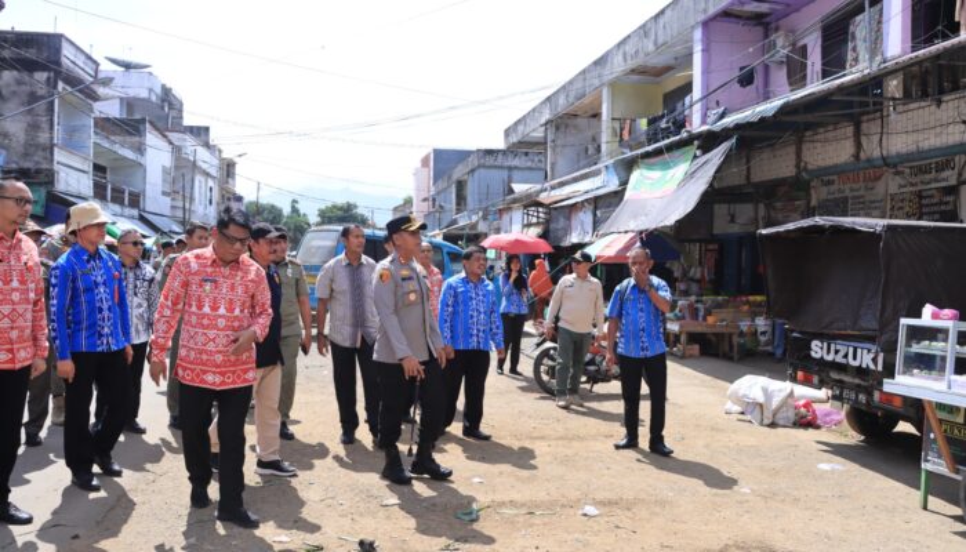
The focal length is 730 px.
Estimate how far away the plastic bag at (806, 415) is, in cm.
766.8
